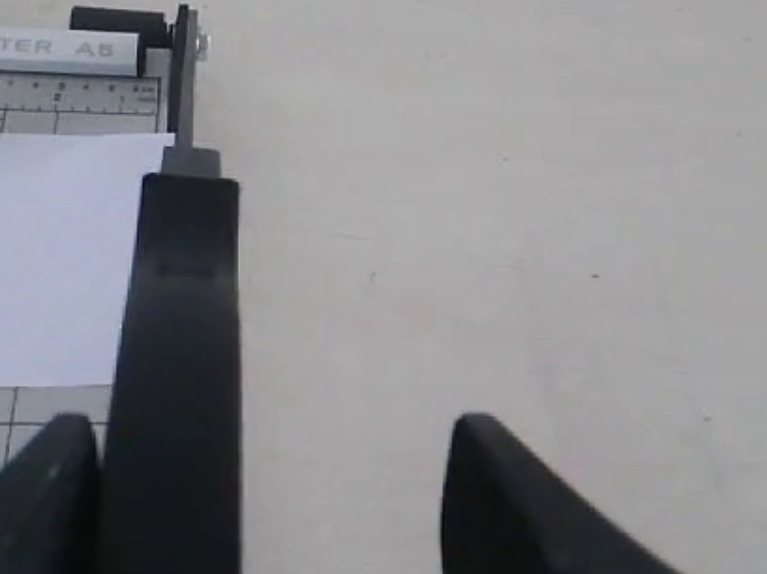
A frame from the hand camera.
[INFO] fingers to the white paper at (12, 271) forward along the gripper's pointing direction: 0.203 meters
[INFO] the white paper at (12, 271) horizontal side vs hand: Left
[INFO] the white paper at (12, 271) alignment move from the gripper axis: Left by 0.093 meters, down by 0.055 meters
